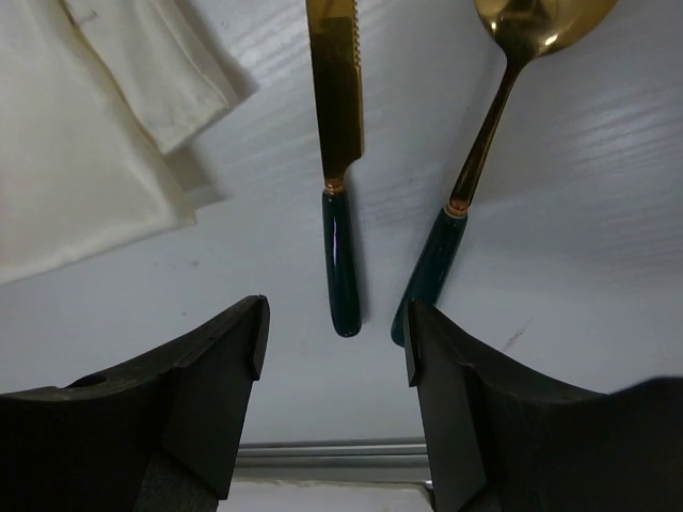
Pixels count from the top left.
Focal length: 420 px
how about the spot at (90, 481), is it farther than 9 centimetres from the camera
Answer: nope
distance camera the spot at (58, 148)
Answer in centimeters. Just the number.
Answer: 19.6
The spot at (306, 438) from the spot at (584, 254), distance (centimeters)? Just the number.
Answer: 23.5
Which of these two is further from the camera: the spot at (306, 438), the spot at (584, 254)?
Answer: spot at (306, 438)
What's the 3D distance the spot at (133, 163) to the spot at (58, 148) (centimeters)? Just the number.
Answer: 5.2
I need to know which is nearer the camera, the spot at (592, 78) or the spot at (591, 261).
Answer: spot at (592, 78)
